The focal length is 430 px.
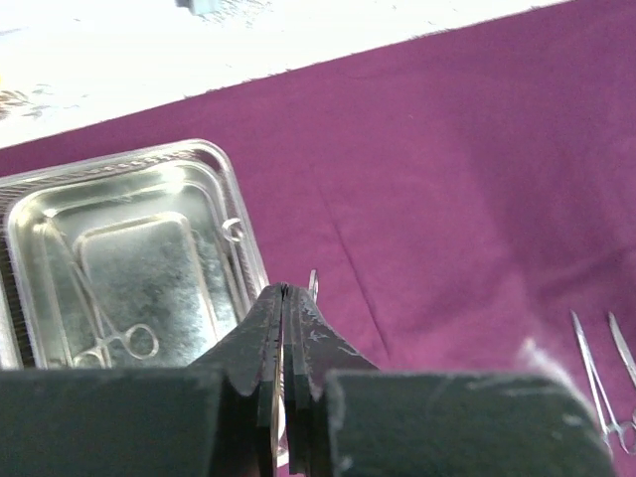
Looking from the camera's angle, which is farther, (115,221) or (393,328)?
(393,328)

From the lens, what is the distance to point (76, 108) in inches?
14.39

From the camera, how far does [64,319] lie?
1.103 ft

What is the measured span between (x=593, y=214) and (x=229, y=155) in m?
0.416

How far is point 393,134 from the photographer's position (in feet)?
1.468

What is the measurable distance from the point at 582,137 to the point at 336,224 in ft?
1.074

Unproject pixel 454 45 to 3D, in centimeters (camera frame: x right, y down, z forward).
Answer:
(15.2, -21.7, 48.6)

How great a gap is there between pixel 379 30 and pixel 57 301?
0.412 meters

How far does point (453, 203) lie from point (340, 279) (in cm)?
15.0

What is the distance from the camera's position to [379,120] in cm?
44.5

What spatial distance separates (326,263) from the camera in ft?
1.334

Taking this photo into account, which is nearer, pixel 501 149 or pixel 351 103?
pixel 351 103

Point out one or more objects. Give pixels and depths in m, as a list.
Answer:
- tray [210,149]: 0.325 m

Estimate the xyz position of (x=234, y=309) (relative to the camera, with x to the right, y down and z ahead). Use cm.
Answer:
(-7.5, 6.3, 37.4)

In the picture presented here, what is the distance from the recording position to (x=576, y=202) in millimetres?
499

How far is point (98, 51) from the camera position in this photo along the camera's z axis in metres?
0.379

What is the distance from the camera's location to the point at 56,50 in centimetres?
36.9

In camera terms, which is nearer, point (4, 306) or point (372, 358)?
point (4, 306)
